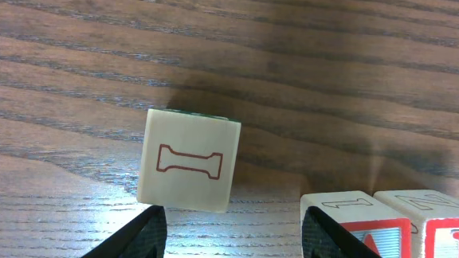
Tell me how wide the plain wood block at <190, 139> is. Use inches. Round it. Number only. -> 1
i need the depth for the plain wood block at <190, 139>
Use inches. Round it. Number only. -> 3
